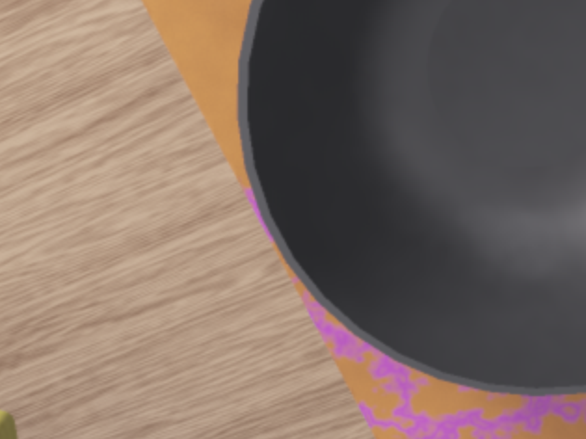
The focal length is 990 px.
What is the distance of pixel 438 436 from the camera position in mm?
420

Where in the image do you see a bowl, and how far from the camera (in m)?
[557, 97], 0.359 m

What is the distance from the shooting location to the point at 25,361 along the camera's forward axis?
132.6cm

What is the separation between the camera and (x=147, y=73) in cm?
116.9

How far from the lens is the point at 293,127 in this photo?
0.33 metres

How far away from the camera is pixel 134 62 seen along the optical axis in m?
1.17

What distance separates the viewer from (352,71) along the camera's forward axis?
0.35m

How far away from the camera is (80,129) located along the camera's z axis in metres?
1.20
